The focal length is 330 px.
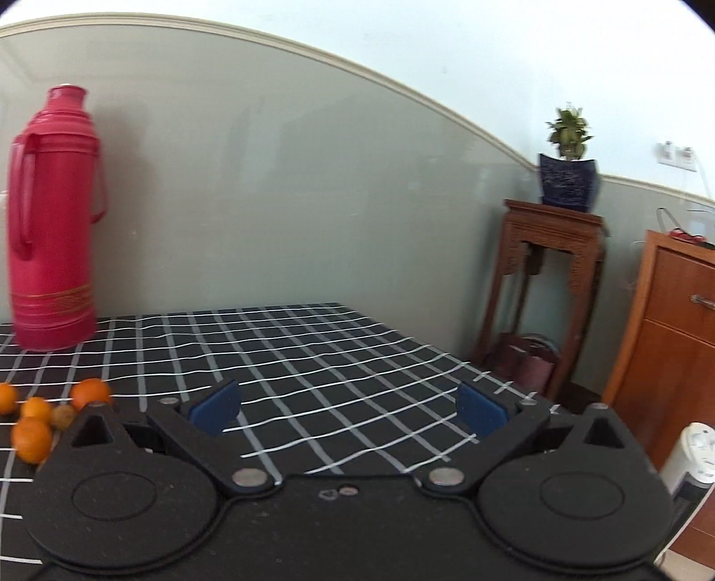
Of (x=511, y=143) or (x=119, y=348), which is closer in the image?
(x=119, y=348)

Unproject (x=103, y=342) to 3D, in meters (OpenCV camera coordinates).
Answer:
(-0.340, 0.051, 0.367)

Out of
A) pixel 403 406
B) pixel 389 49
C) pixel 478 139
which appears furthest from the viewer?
pixel 478 139

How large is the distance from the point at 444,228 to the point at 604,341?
0.759m

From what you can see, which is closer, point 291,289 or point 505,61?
point 291,289

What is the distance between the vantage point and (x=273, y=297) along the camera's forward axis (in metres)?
0.645

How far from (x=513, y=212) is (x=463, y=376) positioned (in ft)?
2.123

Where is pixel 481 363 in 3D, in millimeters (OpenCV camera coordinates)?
(426, 186, 998)

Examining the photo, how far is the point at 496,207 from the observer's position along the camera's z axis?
40.29 inches

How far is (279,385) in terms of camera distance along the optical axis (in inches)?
14.13

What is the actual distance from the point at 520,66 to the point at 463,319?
1091 mm

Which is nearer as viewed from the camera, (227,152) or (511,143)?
(227,152)

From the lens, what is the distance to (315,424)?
0.973ft

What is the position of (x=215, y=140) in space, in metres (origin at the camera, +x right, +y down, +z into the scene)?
(-0.234, -0.287, 0.498)

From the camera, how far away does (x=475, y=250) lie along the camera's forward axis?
1.002 m

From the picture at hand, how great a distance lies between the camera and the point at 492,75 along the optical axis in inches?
35.09

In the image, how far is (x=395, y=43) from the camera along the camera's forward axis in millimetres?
652

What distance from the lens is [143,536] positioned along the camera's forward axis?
0.035 m

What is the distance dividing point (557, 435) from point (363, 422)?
0.252m

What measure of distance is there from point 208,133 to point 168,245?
0.207 meters

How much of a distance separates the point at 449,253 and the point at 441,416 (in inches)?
26.93

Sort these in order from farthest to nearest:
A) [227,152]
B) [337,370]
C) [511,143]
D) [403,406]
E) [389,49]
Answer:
1. [511,143]
2. [389,49]
3. [227,152]
4. [337,370]
5. [403,406]

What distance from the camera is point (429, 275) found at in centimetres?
90.0
